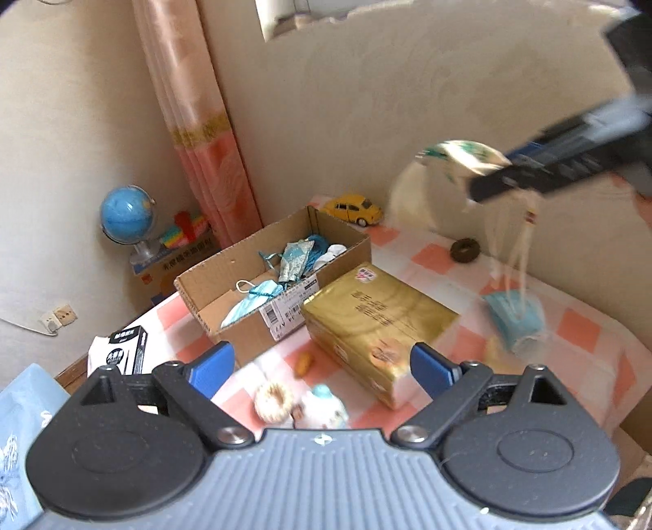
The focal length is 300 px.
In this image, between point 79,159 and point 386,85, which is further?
point 79,159

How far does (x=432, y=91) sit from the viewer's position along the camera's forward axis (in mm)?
329

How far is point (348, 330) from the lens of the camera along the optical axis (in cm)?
27.0

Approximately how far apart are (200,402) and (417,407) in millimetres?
240

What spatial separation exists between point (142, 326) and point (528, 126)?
1.972 ft

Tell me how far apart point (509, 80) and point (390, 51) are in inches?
6.84

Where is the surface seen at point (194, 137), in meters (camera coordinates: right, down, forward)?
(-0.350, -0.375, 0.720)

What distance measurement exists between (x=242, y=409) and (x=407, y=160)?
1.340ft

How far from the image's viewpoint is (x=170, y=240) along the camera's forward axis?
3.408 ft

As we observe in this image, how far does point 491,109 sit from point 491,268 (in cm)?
21.1

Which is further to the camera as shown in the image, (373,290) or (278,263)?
(278,263)

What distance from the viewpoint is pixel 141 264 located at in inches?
37.94

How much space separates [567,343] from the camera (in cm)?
25.2

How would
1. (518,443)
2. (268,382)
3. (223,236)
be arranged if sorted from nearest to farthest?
(518,443)
(268,382)
(223,236)

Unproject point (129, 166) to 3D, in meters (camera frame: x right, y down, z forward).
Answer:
(-0.748, -0.418, 0.951)

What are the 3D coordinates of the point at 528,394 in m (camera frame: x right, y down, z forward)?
(0.054, 0.032, 0.062)

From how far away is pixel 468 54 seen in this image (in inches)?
10.15

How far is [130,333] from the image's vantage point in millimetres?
382

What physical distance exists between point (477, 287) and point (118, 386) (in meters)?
0.38

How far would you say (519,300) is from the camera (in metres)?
0.28

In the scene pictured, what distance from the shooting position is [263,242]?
1.416ft

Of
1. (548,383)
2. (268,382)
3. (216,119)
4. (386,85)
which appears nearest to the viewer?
(548,383)

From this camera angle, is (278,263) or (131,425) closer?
(131,425)
